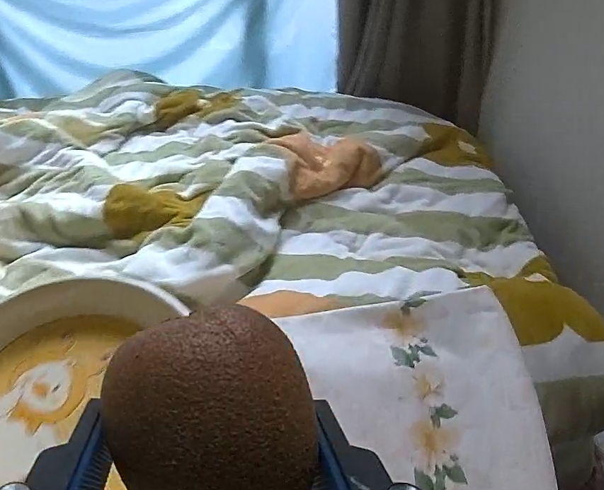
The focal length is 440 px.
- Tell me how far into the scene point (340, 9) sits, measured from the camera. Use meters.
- 1.174 meters
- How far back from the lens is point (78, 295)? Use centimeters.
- 28.6 centimeters
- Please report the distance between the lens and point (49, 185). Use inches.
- 28.6 inches
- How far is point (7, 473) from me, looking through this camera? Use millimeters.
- 190 millimeters
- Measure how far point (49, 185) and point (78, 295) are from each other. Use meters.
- 0.562 meters
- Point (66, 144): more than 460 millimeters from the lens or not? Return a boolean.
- true
